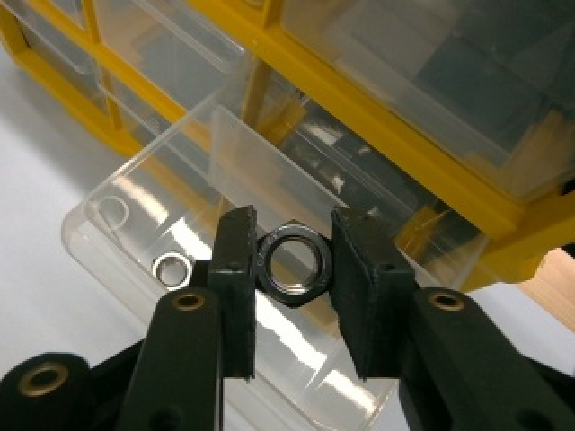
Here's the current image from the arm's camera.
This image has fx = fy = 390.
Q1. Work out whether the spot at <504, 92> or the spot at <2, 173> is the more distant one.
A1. I think the spot at <2, 173>.

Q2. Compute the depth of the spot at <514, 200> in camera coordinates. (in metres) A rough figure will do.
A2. Around 0.14 m.

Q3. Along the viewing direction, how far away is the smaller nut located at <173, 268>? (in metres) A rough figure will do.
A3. 0.32 m, roughly.

